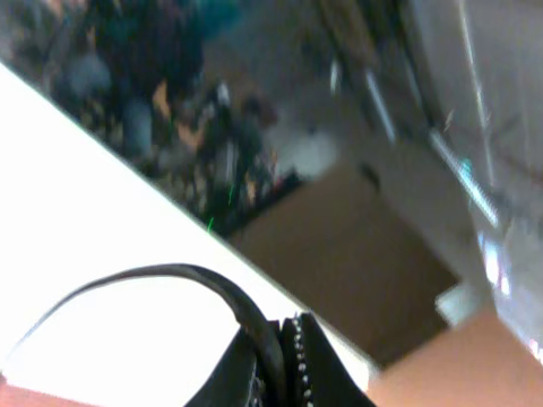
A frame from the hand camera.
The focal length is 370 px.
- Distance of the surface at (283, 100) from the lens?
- ~107.8 in
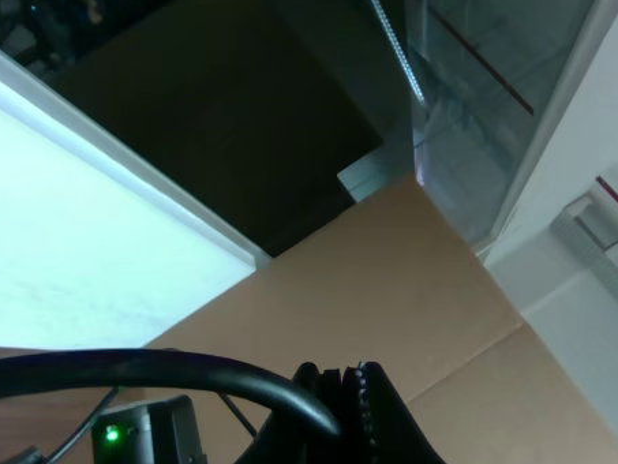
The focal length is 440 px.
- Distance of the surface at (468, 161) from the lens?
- ~135.2 in
